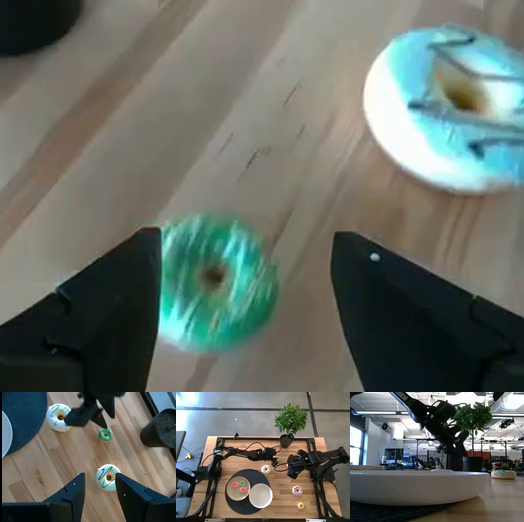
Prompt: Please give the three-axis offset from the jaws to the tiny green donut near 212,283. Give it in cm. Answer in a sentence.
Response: I can touch the tiny green donut near 212,283 with my fingertips by moving 1.0 cm to the left, 4.2 cm down and 5.6 cm forward.

